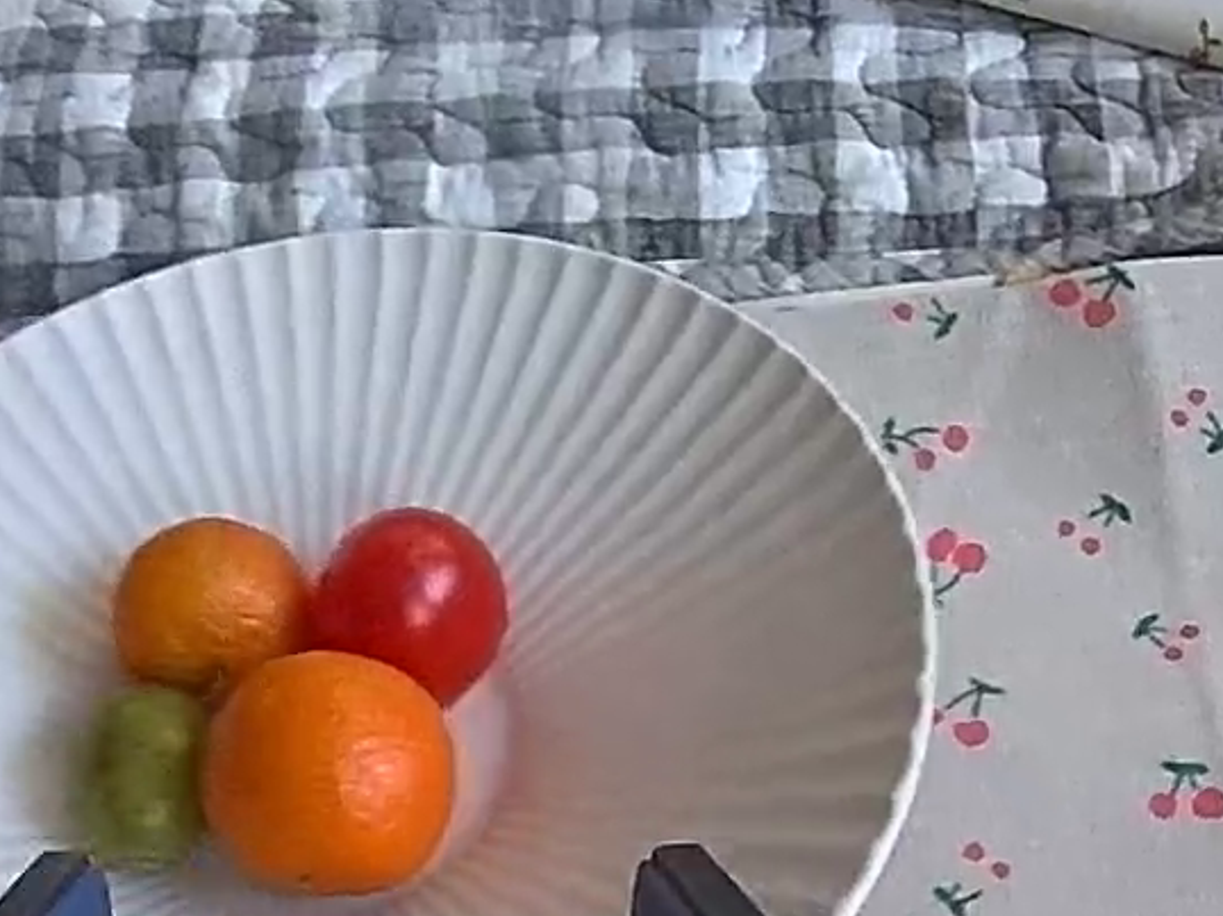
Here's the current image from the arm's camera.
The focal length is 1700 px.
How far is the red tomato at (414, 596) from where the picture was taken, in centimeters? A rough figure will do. Approx. 29 centimeters
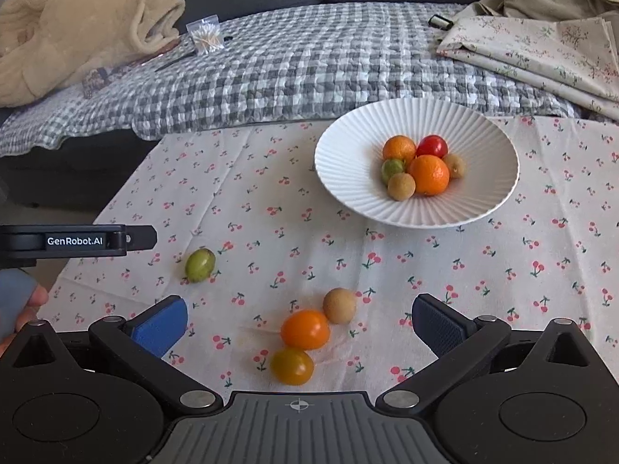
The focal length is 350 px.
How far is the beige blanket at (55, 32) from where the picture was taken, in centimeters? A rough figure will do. Approx. 85 centimeters
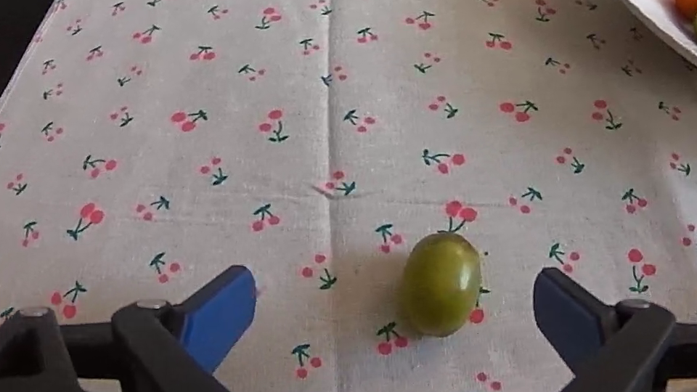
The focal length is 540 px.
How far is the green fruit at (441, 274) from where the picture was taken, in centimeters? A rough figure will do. Approx. 17 centimeters
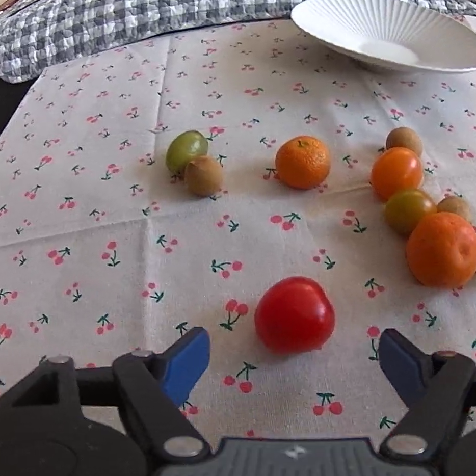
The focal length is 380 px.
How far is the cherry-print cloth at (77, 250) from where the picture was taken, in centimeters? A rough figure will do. Approx. 22 centimeters
